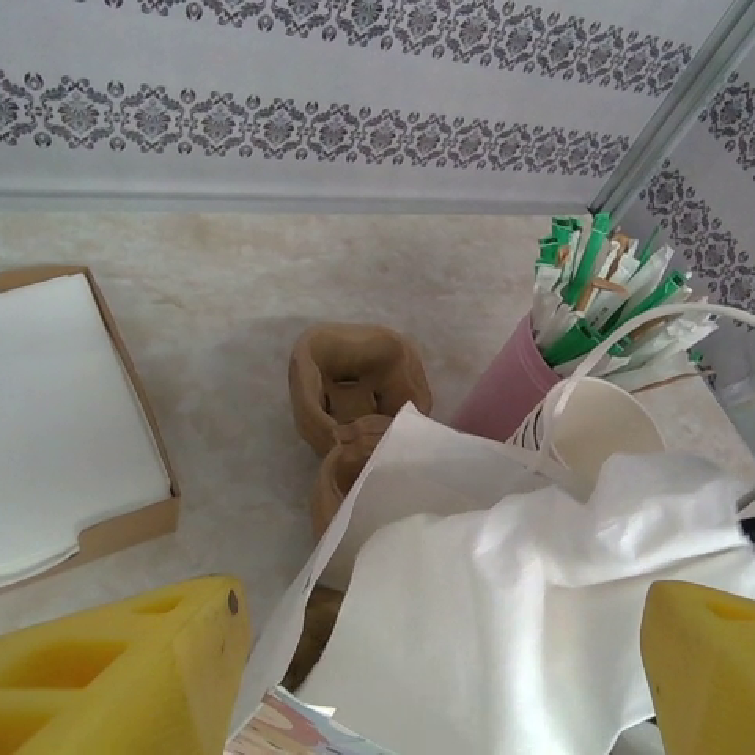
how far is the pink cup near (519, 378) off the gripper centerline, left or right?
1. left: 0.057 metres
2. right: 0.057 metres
2
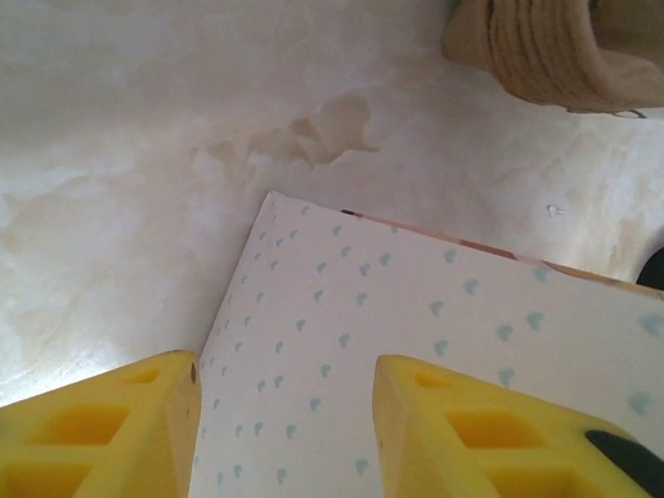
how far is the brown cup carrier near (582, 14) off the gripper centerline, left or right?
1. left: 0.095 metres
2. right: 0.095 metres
2
